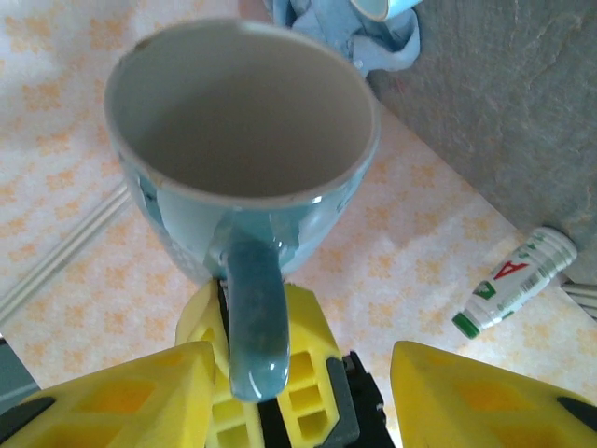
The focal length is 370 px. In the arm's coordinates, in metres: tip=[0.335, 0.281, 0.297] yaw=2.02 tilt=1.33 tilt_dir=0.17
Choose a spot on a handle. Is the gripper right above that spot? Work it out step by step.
Handle: at (256, 327)
Where the gripper would land: (303, 358)
Error right in the picture ≈ -0.013 m
Error up in the picture ≈ -0.002 m
Picture right, in the arm's axes = (cos(yaw), sin(yaw)) = (cos(2.02), sin(2.02)) = (-0.434, 0.901)
Picture up, in the arm's axes = (-sin(yaw), cos(yaw)) = (-0.901, -0.434)
Move = error right × picture right + error up × picture up = -0.013 × (-0.434, 0.901) + (-0.002) × (-0.901, -0.434) = (0.007, -0.011) m
Goal = tip + move = (0.335, 0.281) + (0.007, -0.011) = (0.342, 0.270) m
Distance to move = √(0.007² + (-0.011)²) = 0.013 m
Lined up (within 0.02 m)? 0.013 < 0.02, so yes
